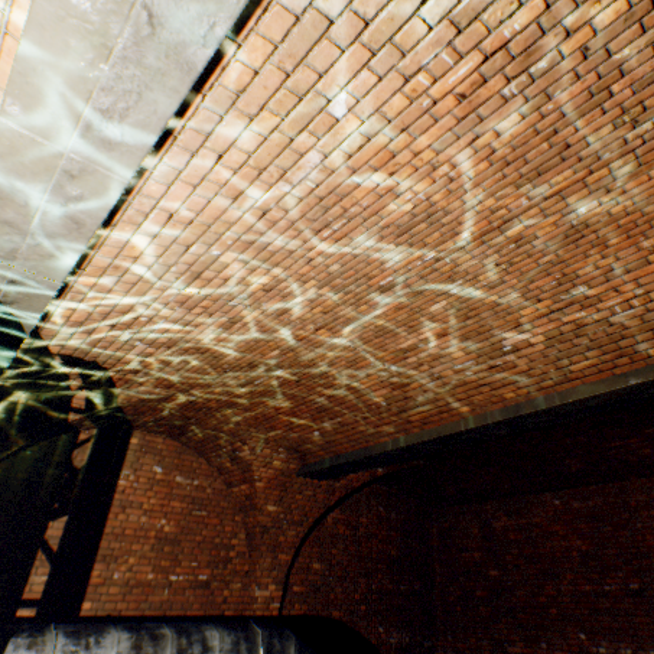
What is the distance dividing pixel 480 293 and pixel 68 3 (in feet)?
10.7

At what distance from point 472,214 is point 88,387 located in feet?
16.5

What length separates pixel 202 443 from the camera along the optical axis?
7978 mm

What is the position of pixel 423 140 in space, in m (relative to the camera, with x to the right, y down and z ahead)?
(0.55, -1.05, 2.51)

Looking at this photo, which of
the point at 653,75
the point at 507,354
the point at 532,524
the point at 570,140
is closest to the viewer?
the point at 653,75

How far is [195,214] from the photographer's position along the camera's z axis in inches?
117

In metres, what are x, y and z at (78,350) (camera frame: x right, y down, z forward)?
(-2.41, 0.21, 4.82)

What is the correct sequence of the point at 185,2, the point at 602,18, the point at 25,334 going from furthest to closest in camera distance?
1. the point at 25,334
2. the point at 602,18
3. the point at 185,2

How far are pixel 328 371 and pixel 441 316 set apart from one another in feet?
5.60

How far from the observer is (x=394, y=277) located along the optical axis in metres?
3.79

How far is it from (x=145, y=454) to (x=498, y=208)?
271 inches

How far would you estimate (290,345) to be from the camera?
4.98m

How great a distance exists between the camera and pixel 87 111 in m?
2.10

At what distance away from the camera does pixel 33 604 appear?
6.39 meters

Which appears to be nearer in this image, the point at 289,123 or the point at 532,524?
the point at 289,123

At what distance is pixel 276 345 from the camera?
4.99m

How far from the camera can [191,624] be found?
510 cm

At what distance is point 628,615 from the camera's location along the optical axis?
7.54 metres

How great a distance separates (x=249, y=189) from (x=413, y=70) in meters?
1.18

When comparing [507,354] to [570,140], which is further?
[507,354]

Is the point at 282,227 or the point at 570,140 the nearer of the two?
the point at 570,140

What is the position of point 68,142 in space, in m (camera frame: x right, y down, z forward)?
(-1.20, -0.87, 2.25)

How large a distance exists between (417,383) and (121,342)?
3.14 m
